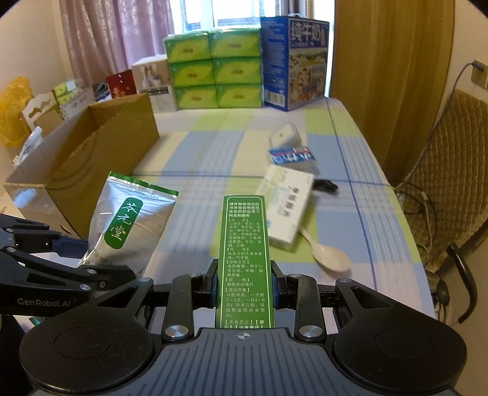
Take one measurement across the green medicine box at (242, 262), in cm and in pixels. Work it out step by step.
Actual size: about 2.7 cm
Edge pixels: (218, 262), (270, 262)
Apparent size = 270 - 218 = 52 px
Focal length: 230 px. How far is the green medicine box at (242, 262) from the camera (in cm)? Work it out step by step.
Distance from the camera = focal length * actual size / apparent size = 230 * 2.7 / 52 = 11.9 cm
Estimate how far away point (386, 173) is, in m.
0.873
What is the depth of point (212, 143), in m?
0.496
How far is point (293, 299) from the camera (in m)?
0.093
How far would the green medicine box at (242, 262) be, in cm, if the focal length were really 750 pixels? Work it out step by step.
Distance from the camera = focal length * actual size / apparent size = 750 * 2.7 / 52 = 38.9 cm
